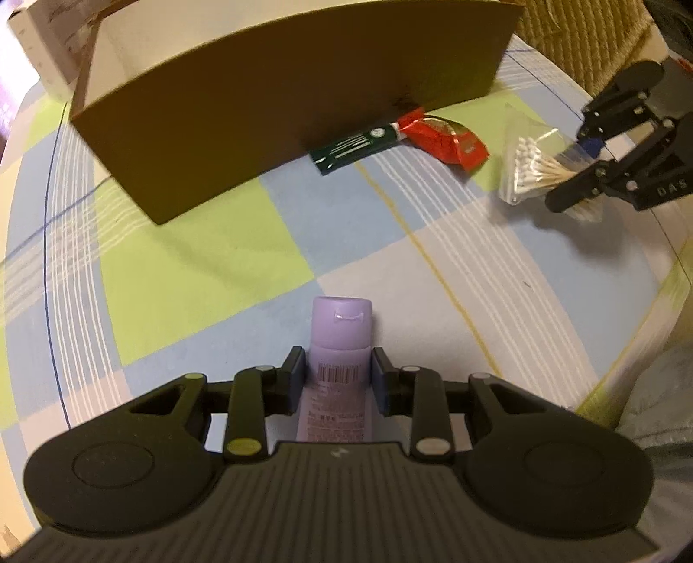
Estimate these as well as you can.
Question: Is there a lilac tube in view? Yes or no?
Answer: Yes

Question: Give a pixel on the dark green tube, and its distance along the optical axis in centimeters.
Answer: (355,145), 23 centimetres

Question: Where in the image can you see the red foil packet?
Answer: (442,137)

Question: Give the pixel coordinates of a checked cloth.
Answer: (195,269)

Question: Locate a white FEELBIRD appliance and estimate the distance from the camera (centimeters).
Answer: There isn't a white FEELBIRD appliance in this view.

